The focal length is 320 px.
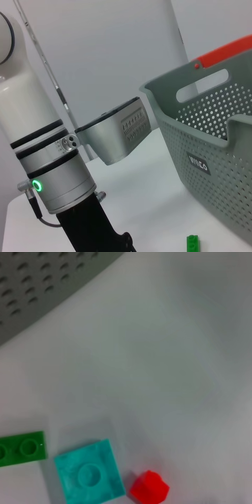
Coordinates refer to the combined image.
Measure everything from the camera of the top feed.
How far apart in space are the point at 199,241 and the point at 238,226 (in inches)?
2.57

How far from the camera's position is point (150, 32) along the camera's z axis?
0.80m

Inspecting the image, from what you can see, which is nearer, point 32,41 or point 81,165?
point 81,165

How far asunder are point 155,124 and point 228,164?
530 millimetres

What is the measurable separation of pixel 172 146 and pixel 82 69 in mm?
375

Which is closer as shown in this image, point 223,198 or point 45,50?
point 223,198

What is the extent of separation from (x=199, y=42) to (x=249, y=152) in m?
0.53

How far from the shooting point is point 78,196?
347mm

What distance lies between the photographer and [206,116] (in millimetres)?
599

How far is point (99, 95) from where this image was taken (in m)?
0.81

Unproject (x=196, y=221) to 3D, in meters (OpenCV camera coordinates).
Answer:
(0.105, 0.143, 0.475)

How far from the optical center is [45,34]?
73.9cm

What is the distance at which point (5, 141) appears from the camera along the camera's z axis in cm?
79.1

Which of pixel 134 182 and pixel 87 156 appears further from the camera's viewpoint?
pixel 87 156

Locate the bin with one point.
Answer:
(234, 152)

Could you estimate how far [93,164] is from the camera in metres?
0.81

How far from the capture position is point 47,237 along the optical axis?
1.955 ft

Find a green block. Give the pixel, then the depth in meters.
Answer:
(192, 244), 0.427 meters

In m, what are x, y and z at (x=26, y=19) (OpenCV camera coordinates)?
(-0.222, -0.238, 0.721)
